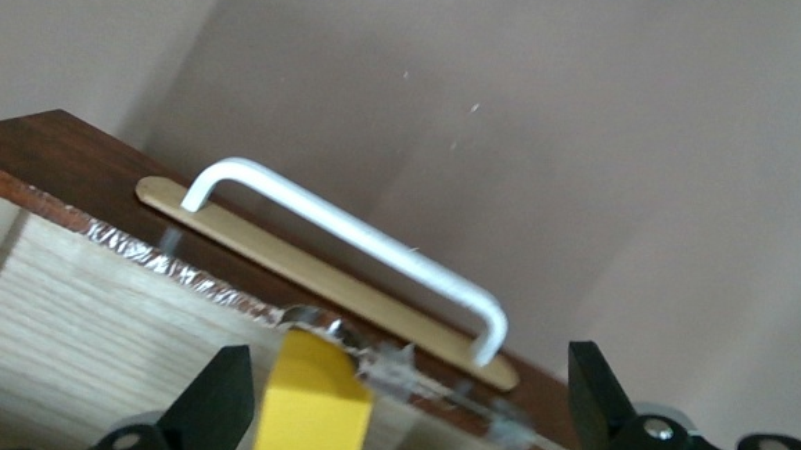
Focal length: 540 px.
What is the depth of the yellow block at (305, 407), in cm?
24.7
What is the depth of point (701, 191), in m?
0.424
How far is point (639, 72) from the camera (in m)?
0.394
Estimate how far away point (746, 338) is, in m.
0.465
